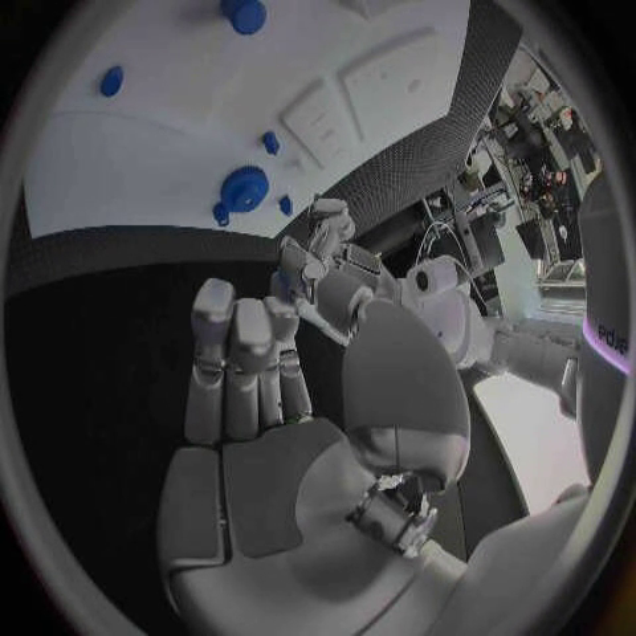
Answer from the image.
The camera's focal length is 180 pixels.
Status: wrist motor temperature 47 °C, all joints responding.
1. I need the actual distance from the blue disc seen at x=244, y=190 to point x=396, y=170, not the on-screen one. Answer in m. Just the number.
0.325
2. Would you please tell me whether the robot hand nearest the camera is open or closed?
The nearest hand is open, with its fingers extended.
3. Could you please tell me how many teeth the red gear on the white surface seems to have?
The gear-like piece on the white surface is blue, not red, and its teeth are too fine to count here.
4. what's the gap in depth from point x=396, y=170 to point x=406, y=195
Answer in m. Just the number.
0.153
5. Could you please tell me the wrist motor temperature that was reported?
The reported wrist motor temperature is 47 °C.
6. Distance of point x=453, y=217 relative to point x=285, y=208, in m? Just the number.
1.251
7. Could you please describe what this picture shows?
A fisheye view shows a grey robotic hand near a white surface with several blue parts on it, with another robotic hand beyond and cluttered equipment in the background.
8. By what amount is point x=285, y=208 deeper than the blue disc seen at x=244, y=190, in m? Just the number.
0.076
